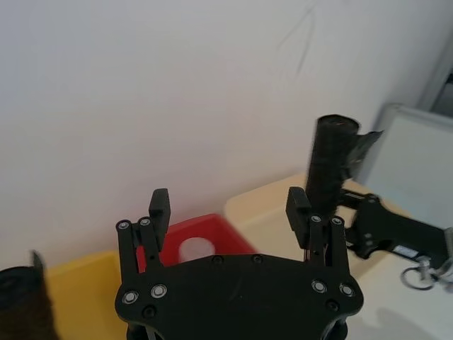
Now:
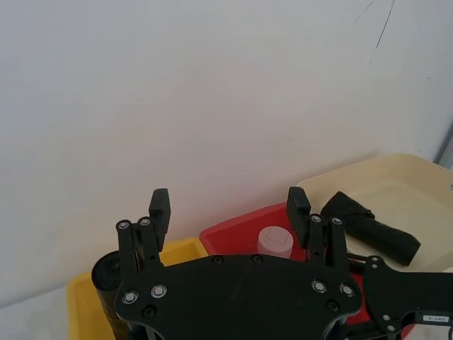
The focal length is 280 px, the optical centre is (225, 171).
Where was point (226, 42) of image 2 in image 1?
[135, 60]
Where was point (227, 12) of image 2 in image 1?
[137, 31]
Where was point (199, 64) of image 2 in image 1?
[105, 79]
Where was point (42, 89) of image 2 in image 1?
out of view
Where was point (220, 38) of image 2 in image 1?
[129, 56]
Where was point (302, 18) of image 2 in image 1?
[214, 46]
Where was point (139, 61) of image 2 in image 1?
[34, 69]
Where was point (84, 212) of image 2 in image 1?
out of view
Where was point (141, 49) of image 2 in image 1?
[37, 57]
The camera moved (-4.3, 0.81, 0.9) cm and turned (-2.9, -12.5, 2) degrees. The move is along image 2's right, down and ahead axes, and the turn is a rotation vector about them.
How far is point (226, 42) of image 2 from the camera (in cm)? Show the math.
In image 1: (135, 60)
Lens distortion: small
Corrected for the turn = (135, 60) rotated by (2.9, 12.5, -2) degrees = (194, 51)
Parallax in x = 194 − 226 = -32 px
Pixels from centre = 194 − 225 = -31 px
Depth = (focal length × move right − pixels from centre × move ahead) ÷ parallax = (280 × (-4.3) − (-31) × 0.9) ÷ (-32) = (-1204 − (-27.9)) ÷ (-32) = -1176.1 ÷ (-32) = 36.8 cm
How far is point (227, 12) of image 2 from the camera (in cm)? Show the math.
In image 1: (137, 31)
Lens distortion: small
Corrected for the turn = (137, 31) rotated by (2.9, 12.5, -2) degrees = (194, 22)
Parallax in x = 194 − 227 = -33 px
Pixels from centre = 194 − 225 = -31 px
Depth = (focal length × move right − pixels from centre × move ahead) ÷ parallax = (280 × (-4.3) − (-31) × 0.9) ÷ (-33) = (-1204 − (-27.9)) ÷ (-33) = -1176.1 ÷ (-33) = 35.6 cm
